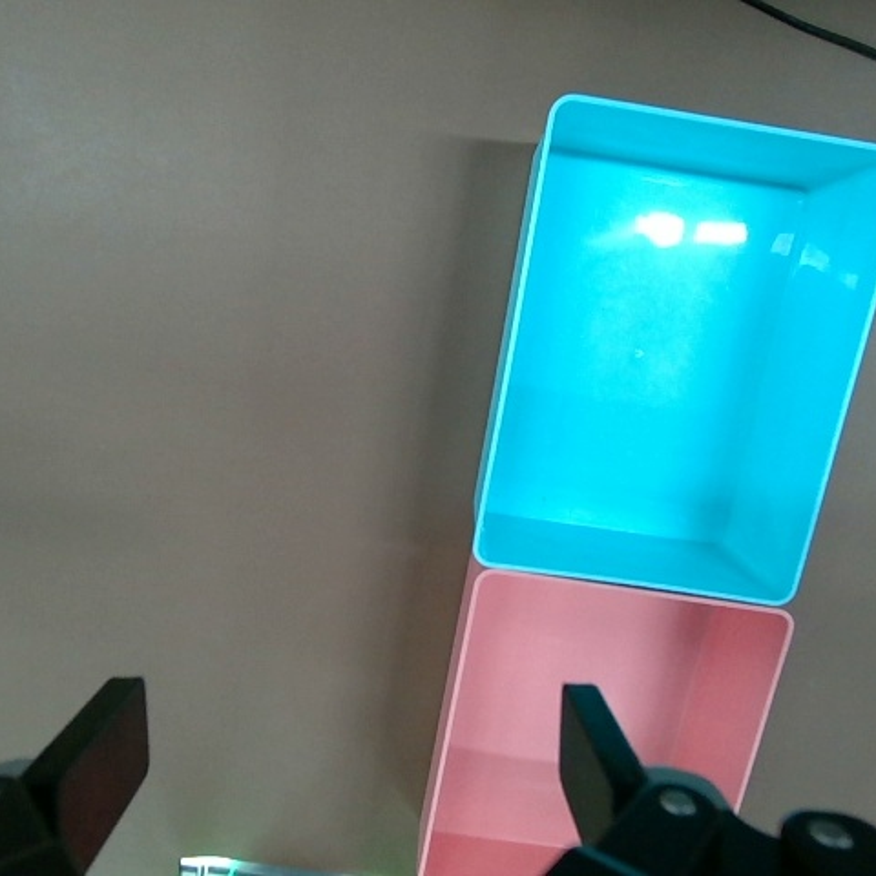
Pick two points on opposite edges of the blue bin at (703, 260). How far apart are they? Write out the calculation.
True size ≈ 32.3 cm
Opposite edges: (650, 586), (730, 120)
Apparent size = √((730 - 650)² + (586 - 120)²) = 473 px
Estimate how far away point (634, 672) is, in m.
0.63
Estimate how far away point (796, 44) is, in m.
0.53
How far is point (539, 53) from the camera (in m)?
0.53
